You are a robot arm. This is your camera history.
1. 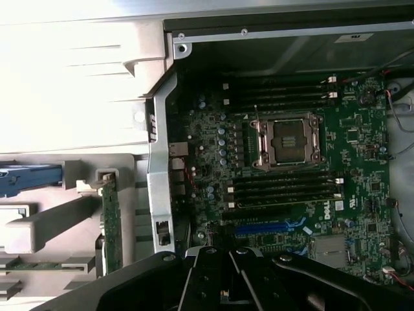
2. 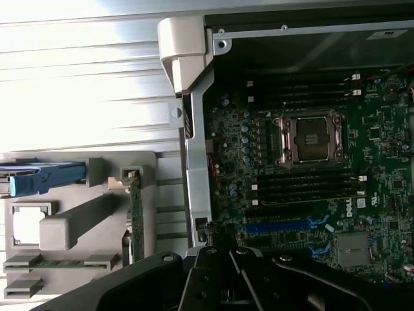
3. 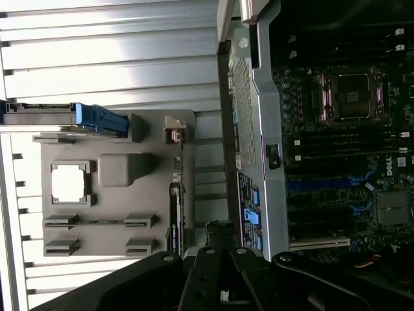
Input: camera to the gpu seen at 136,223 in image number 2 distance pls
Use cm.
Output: 30.7 cm
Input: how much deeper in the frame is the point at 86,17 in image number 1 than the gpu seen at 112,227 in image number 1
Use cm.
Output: 4.9 cm
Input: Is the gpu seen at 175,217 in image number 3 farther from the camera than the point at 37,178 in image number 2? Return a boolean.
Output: True
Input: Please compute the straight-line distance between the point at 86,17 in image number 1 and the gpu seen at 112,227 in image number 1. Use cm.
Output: 29.4 cm
